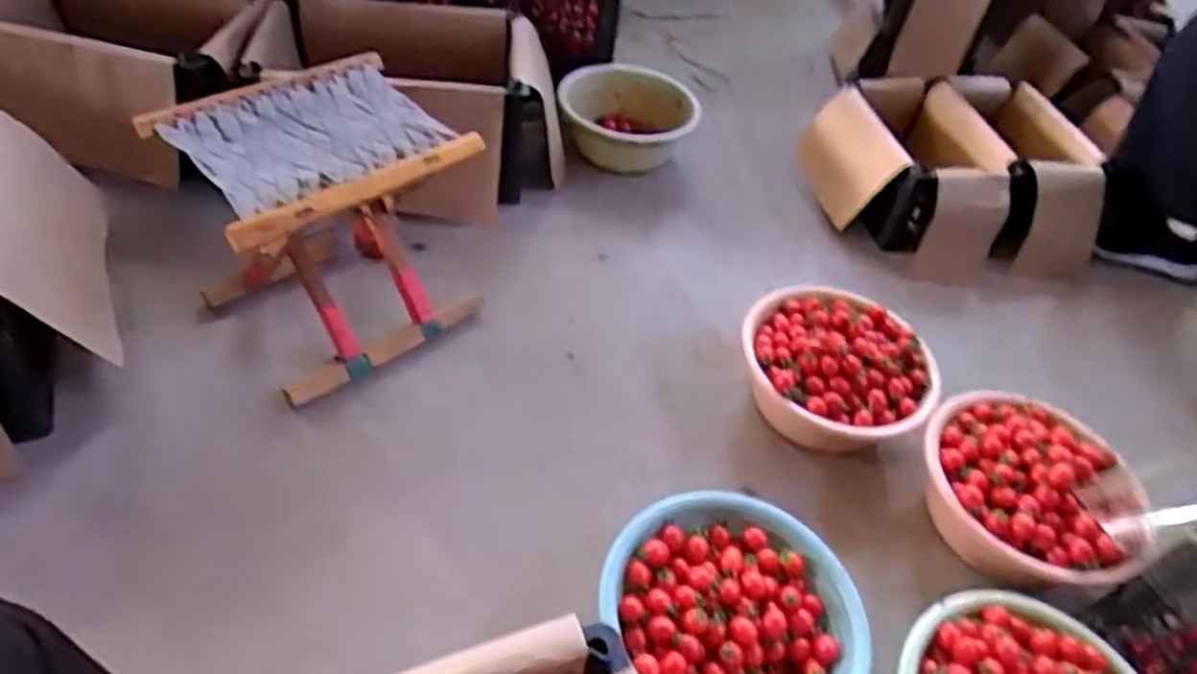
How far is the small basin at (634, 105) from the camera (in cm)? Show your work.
Endpoints: (561, 116), (701, 116)
True span ≈ 26.4 cm
Span in the image = 701 − 561 = 140 px
Focal length ≈ 760 px
Depth = focal length × true span ÷ span in the image = 760 × 26.4 ÷ 140 = 143.3 cm
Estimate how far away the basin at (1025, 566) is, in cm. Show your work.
Endpoints: (922, 490), (1146, 492)
True span ≈ 27.1 cm
Span in the image = √((1146 − 922)² + (492 − 490)²) = 224 px
Depth = focal length × true span ÷ span in the image = 760 × 27.1 ÷ 224 = 91.9 cm
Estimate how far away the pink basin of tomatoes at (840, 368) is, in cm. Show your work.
Endpoints: (747, 366), (938, 366)
True span ≈ 25.9 cm
Span in the image = 938 − 747 = 191 px
Depth = focal length × true span ÷ span in the image = 760 × 25.9 ÷ 191 = 103.1 cm
